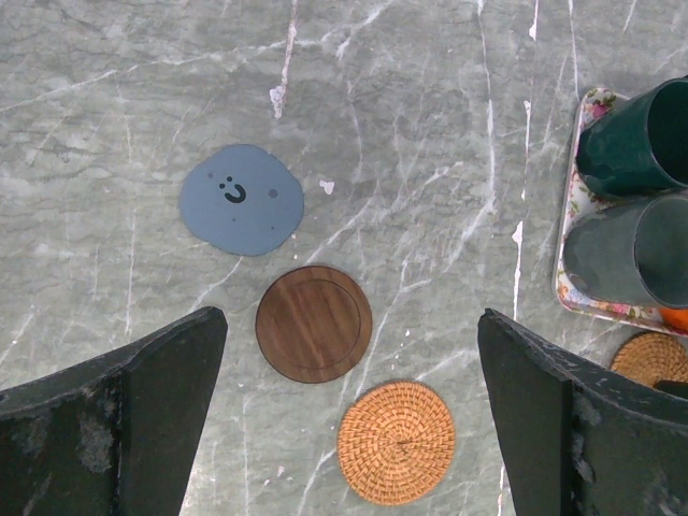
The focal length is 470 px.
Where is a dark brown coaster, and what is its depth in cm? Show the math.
Position in the image: (313, 324)
Edges: (259, 346), (368, 302)
Span in the image = √((368 - 259)² + (346 - 302)²) = 118 px
True span ≈ 9.0 cm
Distance = focal length × true span / span in the image = 470 × 9.0 / 118 = 35.8 cm
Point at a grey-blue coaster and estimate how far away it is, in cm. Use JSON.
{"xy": [241, 201], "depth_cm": 35.2}
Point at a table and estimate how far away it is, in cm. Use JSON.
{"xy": [74, 129], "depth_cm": 32.4}
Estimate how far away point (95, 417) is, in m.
0.08
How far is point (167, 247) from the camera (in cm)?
33.7
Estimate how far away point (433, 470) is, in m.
0.38
